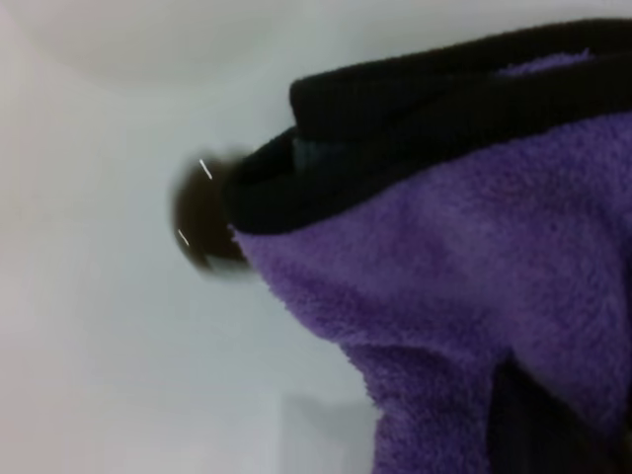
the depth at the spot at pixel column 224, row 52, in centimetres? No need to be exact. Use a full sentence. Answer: The spot at pixel column 224, row 52 lies at roughly 14 centimetres from the camera.
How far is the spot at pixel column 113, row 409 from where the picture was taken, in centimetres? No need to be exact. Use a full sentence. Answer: From the viewpoint of this photo, the spot at pixel column 113, row 409 is 15 centimetres away.
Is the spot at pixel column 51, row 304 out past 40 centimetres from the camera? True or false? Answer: False
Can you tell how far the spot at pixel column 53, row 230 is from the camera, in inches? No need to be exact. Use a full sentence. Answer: Looking through the camera, the spot at pixel column 53, row 230 is about 6 inches away.
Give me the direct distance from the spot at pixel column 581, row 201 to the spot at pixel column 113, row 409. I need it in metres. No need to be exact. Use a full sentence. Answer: The spot at pixel column 113, row 409 lies at a distance from the spot at pixel column 581, row 201 of about 0.12 metres.
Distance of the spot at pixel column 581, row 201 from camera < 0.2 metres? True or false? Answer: True
